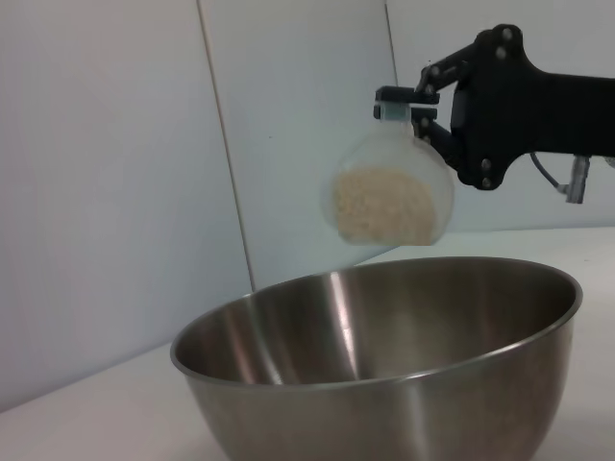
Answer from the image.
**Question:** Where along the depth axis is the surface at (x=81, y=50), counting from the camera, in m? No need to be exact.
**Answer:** 0.62 meters

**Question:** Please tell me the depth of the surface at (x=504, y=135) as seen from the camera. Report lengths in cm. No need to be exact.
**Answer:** 32 centimeters

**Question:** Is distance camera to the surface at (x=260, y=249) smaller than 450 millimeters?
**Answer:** Nope

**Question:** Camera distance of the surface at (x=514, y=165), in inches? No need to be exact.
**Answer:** 35 inches

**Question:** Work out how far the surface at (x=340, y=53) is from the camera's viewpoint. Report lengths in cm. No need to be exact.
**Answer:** 91 centimeters

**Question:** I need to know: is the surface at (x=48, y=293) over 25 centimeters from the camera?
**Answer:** Yep

